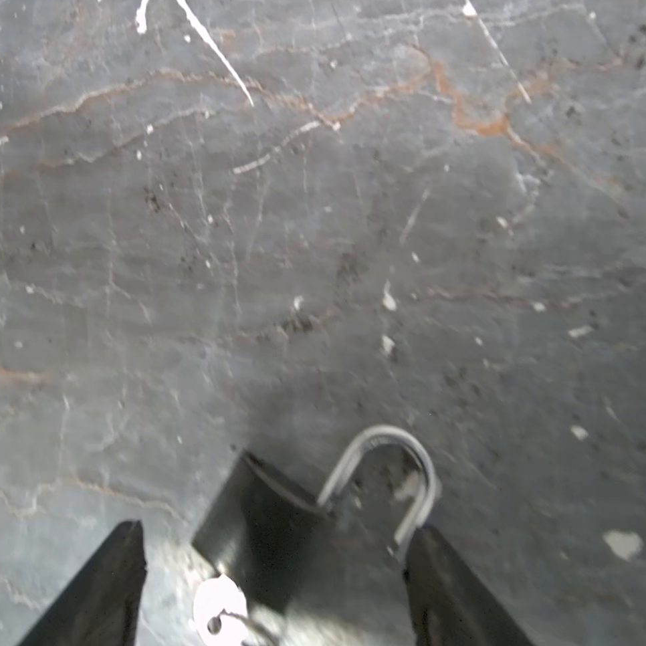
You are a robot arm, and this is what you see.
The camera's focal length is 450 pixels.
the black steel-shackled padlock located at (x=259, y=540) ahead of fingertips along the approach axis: 18 mm
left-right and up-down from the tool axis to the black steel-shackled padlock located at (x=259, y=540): 3 mm to the left and 24 mm down
